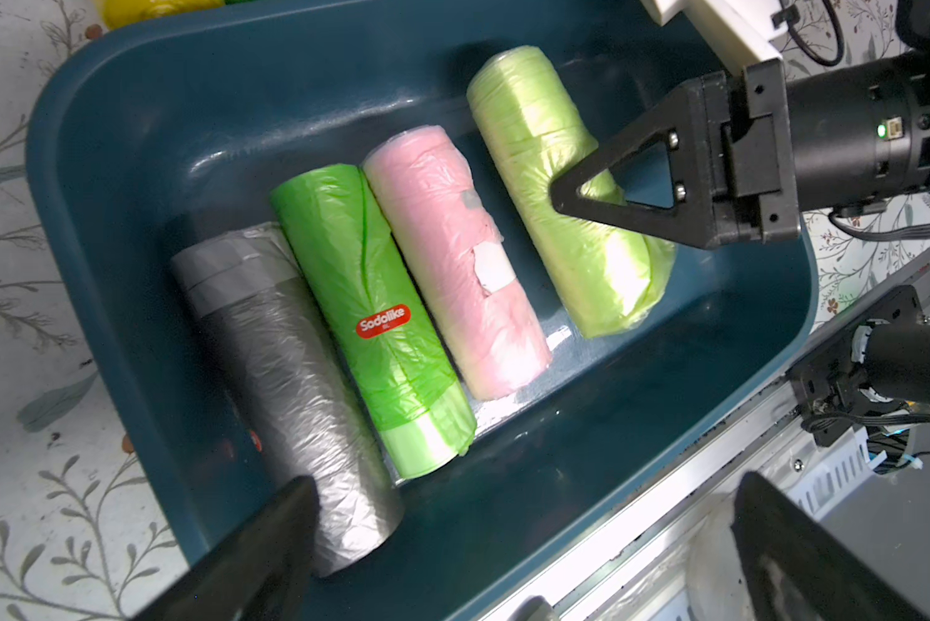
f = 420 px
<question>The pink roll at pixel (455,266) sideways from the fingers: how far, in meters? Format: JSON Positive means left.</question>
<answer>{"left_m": 0.032}</answer>
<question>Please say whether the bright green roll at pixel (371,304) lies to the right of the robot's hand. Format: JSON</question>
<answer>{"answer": false}</answer>
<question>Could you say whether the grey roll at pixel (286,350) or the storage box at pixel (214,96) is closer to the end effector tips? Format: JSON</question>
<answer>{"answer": "grey roll"}</answer>
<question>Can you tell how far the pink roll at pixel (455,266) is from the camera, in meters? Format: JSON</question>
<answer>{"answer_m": 0.204}</answer>
